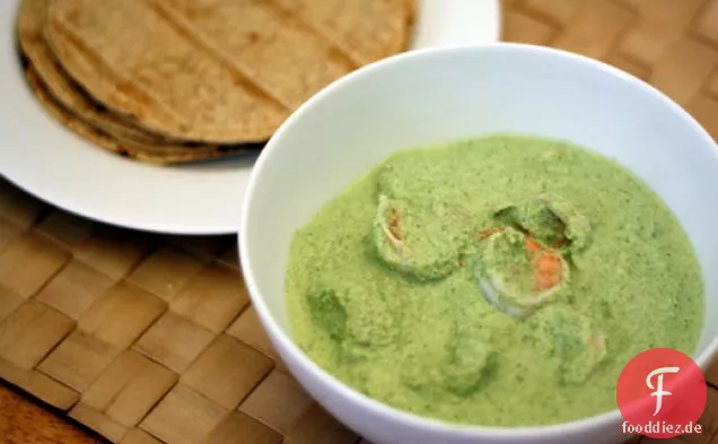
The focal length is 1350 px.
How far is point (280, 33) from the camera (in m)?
0.528
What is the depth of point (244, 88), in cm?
51.0
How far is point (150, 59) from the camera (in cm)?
51.8
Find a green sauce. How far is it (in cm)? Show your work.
Position in the image: (441, 258)
Edges: (286, 285), (699, 275)
Span in the image = sqrt((699 - 286)^2 + (285 - 275)^2) = 413 px
Physical span ≈ 12.5 cm
Depth = focal length * physical span / span in the image = 1350 * 12.5 / 413 = 40.9 cm
